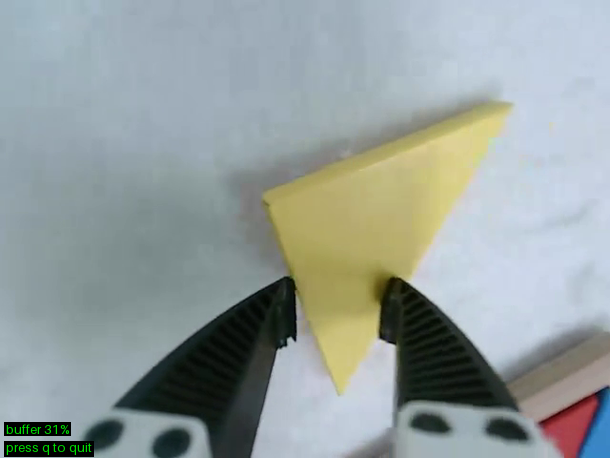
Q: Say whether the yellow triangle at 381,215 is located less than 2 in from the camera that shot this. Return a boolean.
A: False
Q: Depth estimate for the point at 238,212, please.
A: 5.1 in.
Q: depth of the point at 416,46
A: 4.6 in.
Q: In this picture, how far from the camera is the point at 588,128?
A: 4.8 in.
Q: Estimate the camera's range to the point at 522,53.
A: 4.7 in.
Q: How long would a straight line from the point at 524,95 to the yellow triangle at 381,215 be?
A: 2.0 in.
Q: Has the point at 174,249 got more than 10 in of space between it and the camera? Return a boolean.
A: False
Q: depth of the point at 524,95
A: 4.8 in.
